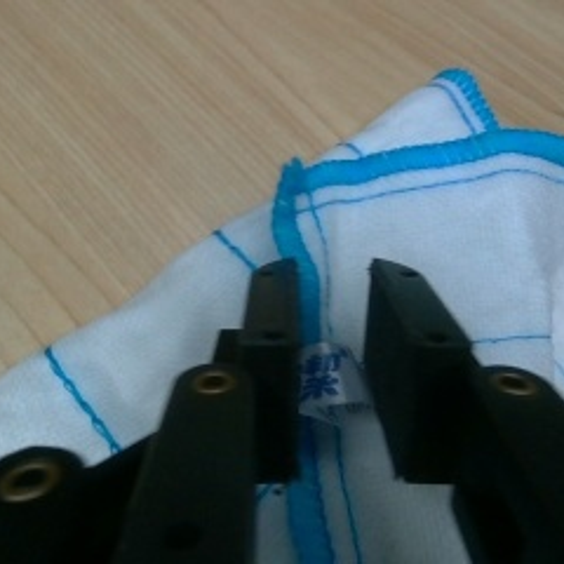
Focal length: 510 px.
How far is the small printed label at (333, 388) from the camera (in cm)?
9.6
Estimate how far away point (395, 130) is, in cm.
14.1
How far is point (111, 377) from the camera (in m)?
0.093
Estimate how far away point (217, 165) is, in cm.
14.7
